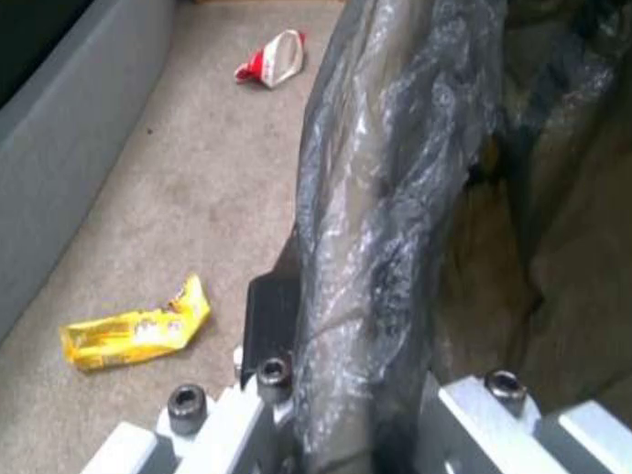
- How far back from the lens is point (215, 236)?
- Its depth is about 700 mm.
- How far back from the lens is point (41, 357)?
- Its depth is about 579 mm.
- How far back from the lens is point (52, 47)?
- Its depth is about 650 mm.
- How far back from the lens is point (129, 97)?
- Its depth is about 839 mm.
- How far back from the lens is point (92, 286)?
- Its depth is about 646 mm.
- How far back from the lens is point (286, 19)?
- Its depth is about 1091 mm.
